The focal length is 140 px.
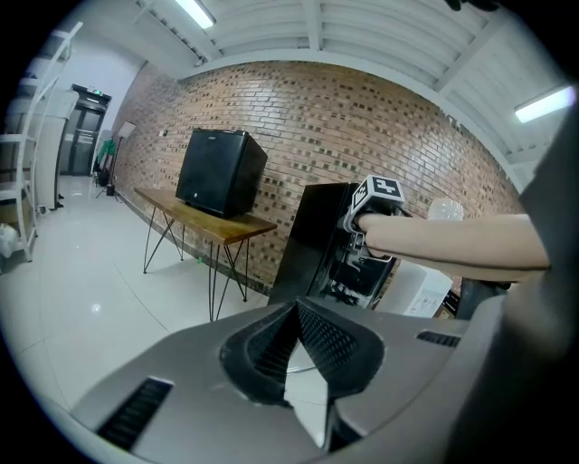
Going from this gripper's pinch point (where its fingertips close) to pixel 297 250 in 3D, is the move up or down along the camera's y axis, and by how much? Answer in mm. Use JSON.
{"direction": "down", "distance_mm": 58}

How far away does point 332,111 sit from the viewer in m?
0.958

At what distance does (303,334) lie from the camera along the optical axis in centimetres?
9.2

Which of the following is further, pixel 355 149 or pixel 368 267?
pixel 355 149

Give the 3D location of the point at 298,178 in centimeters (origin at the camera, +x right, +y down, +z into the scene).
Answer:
(4.4, -40.5, 109.3)

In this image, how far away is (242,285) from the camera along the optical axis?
1.305 m

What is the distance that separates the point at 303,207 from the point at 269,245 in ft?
2.110

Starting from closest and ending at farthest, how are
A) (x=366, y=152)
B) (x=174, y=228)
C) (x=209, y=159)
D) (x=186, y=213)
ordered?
(x=186, y=213)
(x=209, y=159)
(x=366, y=152)
(x=174, y=228)

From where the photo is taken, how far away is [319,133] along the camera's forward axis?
1009mm

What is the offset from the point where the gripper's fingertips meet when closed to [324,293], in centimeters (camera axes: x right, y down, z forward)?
(10.3, 17.9, 33.5)

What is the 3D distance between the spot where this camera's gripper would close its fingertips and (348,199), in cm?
36.7

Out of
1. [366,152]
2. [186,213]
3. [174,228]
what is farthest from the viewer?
[174,228]

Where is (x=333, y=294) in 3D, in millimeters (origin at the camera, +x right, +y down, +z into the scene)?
(148, 245, 458)

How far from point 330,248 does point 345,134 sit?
3.453 feet

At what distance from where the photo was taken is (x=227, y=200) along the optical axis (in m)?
0.687

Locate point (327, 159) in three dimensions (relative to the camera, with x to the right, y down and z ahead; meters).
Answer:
(0.286, -0.554, 1.028)

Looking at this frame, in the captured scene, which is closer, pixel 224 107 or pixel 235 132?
pixel 235 132

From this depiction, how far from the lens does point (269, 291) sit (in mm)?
1262

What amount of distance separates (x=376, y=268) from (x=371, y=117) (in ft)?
4.086

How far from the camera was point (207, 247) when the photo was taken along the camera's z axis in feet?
4.435

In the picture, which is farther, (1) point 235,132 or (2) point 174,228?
(2) point 174,228

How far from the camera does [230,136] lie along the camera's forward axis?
62.8 cm

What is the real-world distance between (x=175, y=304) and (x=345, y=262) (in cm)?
118.9

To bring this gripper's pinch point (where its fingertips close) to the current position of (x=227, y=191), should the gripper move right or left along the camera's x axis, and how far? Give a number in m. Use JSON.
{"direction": "left", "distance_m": 0.354}

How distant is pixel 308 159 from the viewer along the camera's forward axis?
1.057 meters

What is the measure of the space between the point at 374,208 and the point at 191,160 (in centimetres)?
95.6

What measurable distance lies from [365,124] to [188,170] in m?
1.382
